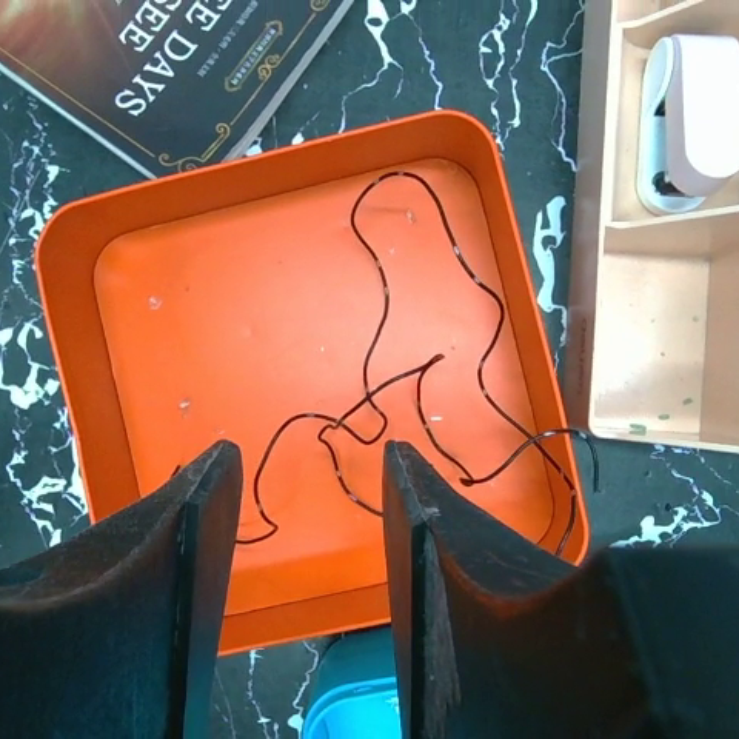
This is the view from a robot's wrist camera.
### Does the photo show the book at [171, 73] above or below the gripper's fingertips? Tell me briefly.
In the photo, the book at [171, 73] is above the gripper's fingertips.

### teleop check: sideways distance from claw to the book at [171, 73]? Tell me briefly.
Should be 2.6 inches left.

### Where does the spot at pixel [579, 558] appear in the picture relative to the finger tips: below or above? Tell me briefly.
In the picture, the spot at pixel [579, 558] is below the finger tips.

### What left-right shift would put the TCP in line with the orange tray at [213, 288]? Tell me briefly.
2.0 inches left, approximately.

